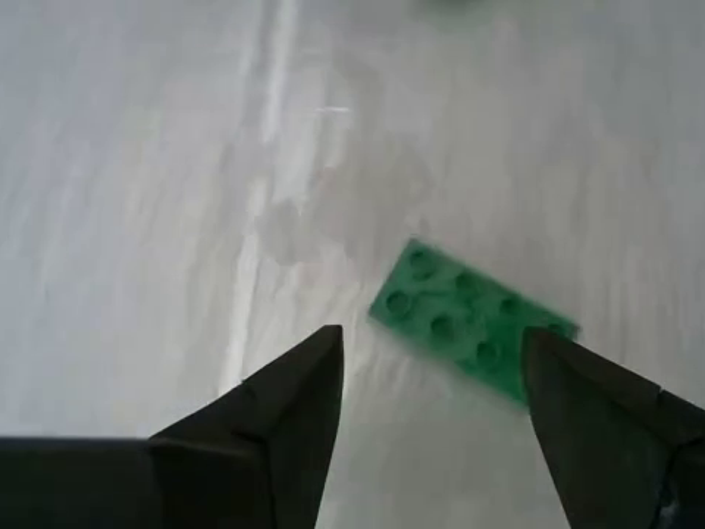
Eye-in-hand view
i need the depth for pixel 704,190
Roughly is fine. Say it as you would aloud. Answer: Eighteen centimetres.
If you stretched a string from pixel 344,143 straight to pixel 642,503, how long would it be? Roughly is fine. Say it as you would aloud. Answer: Seventeen centimetres.
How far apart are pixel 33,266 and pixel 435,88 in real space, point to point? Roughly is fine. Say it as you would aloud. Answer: Eighteen centimetres.
